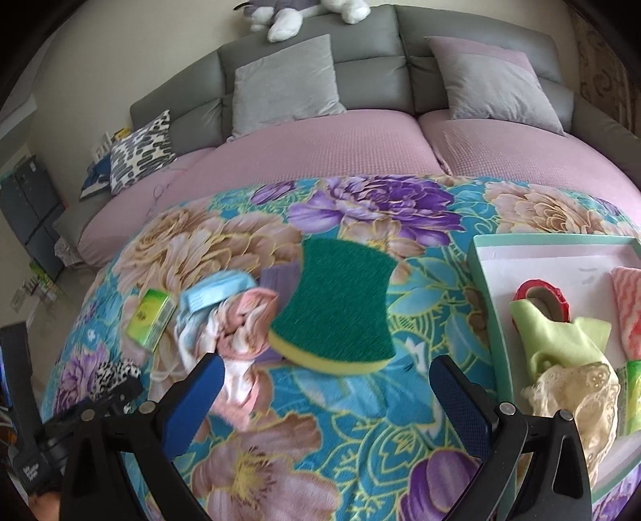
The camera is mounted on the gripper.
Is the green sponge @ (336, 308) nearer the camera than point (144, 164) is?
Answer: yes
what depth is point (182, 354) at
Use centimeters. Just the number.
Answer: 15.2
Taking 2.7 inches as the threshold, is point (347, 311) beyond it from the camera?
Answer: yes
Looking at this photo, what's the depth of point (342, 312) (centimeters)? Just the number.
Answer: 15.0
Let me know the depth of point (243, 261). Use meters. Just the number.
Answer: 0.261
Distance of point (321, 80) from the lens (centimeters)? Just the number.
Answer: 58.9
